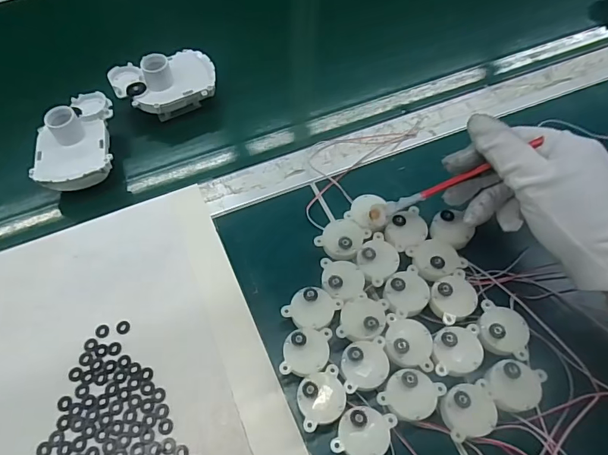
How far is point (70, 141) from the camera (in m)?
0.391
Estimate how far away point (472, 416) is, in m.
0.271
